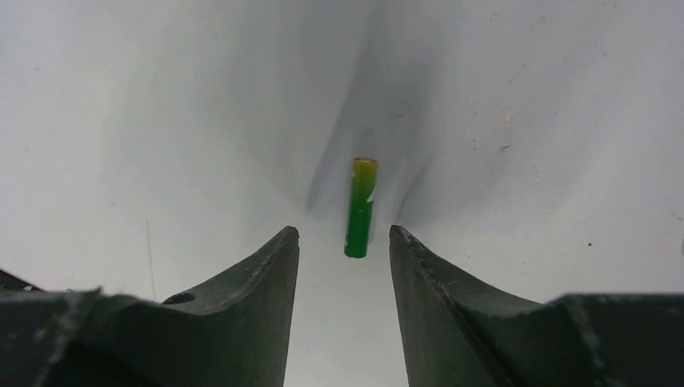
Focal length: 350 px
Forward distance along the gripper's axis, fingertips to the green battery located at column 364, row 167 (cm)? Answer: ~2.0 centimeters.
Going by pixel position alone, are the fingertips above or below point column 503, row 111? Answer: Below.
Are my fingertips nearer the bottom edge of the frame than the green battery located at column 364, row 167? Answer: Yes.
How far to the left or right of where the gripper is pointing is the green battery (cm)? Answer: 0.9 centimeters right.
